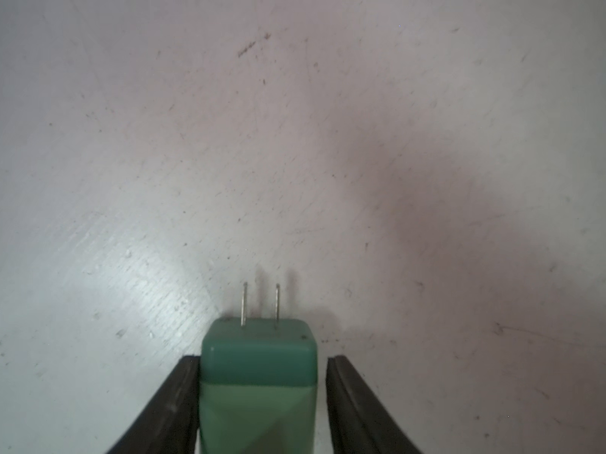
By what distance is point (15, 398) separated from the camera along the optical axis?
9.1 centimetres

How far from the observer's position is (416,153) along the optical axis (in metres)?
0.124

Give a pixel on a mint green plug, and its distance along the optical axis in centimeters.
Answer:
(257, 392), 7.7 centimeters

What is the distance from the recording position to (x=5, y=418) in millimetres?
90

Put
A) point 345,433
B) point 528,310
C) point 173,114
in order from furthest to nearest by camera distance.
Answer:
point 528,310, point 173,114, point 345,433

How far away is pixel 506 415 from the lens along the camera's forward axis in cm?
12.3

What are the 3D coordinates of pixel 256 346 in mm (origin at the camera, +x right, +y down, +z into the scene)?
(-15, 36, 80)

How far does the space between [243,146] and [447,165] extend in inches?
3.68

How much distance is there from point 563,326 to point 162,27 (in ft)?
0.720

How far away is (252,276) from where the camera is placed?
0.356 ft

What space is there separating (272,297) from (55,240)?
0.096 meters

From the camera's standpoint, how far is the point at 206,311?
10.4 centimetres

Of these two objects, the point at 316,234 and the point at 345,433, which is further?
the point at 316,234

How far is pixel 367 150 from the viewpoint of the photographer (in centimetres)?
12.1

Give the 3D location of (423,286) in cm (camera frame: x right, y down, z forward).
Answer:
(5.2, 2.5, 12.1)

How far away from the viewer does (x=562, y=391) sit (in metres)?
0.127

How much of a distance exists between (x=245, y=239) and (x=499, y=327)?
11.8 centimetres
